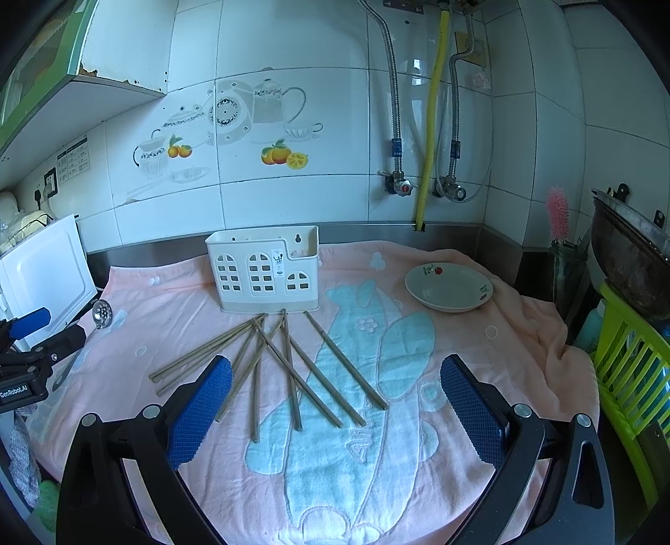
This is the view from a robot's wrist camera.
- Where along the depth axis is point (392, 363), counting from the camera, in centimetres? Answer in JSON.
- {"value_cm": 34.5}
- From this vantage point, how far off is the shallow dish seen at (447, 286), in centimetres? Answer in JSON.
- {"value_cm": 50.9}
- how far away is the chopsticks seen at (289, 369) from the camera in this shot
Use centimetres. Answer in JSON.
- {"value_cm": 33.1}
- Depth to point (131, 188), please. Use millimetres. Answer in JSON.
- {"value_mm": 455}
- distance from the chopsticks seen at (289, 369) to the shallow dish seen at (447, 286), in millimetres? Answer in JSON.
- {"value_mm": 367}
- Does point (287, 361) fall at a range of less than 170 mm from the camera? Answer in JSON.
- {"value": false}
